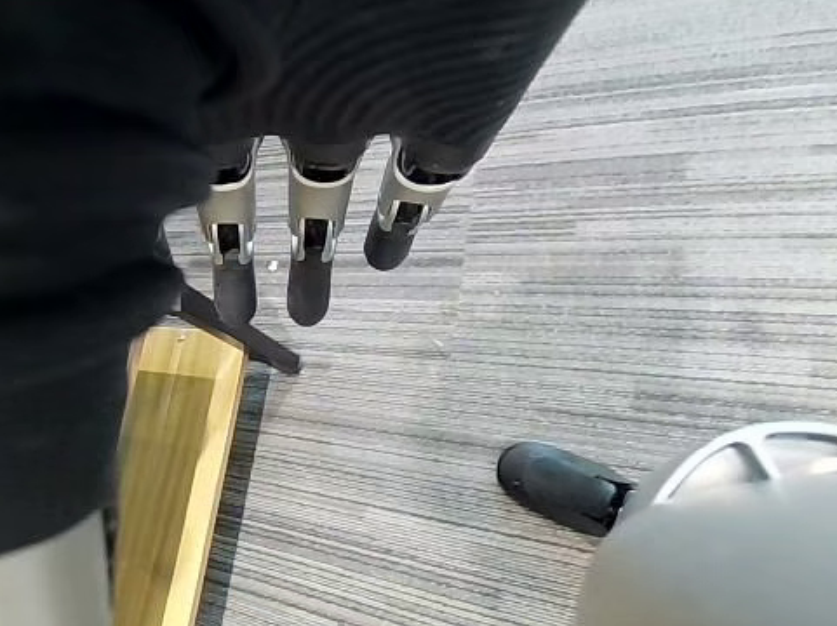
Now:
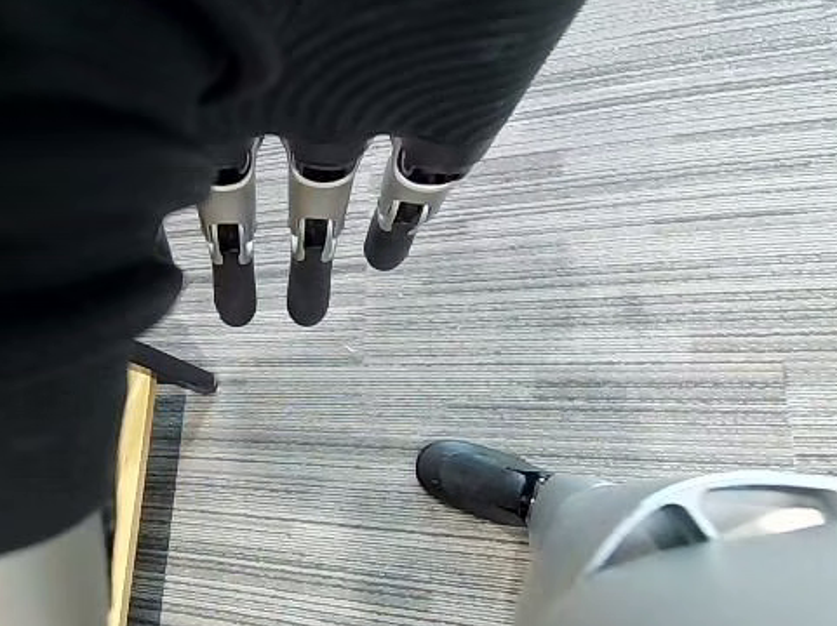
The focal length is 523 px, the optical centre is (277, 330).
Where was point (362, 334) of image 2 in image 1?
[452, 329]
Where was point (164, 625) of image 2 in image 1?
[233, 587]
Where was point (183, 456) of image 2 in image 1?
[263, 431]
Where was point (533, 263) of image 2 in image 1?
[644, 270]
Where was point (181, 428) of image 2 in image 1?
[263, 405]
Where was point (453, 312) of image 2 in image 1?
[551, 314]
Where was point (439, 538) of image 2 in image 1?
[515, 539]
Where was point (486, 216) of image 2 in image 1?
[597, 217]
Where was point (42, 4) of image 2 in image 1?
on the gripper
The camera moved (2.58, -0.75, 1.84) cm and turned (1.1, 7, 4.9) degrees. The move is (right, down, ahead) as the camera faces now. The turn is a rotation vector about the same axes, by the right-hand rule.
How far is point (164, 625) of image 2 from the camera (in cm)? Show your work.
Match in image 1: (233, 587)
Lens distortion: small
Corrected for the turn = (233, 587) rotated by (-1.1, -7, -4.9) degrees = (190, 609)
Shift in x = 190 − 164 = 26 px
Pixels from centre = 190 − 277 = -87 px
Depth = (focal length × move right − pixels from centre × move ahead) / shift = (523 × 2.58 − (-87) × 1.84) / 26 = (1349.34 − (-160.08)) / 26 = 1509.42 / 26 = 58.1 cm
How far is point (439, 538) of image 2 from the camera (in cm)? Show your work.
Match in image 1: (515, 539)
Lens distortion: small
Corrected for the turn = (515, 539) rotated by (-1.1, -7, -4.9) degrees = (459, 523)
Shift in x = 459 − 439 = 20 px
Pixels from centre = 459 − 277 = 182 px
Depth = (focal length × move right − pixels from centre × move ahead) / shift = (523 × 2.58 − 182 × 1.84) / 20 = (1349.34 − 334.88) / 20 = 1014.46 / 20 = 50.7 cm
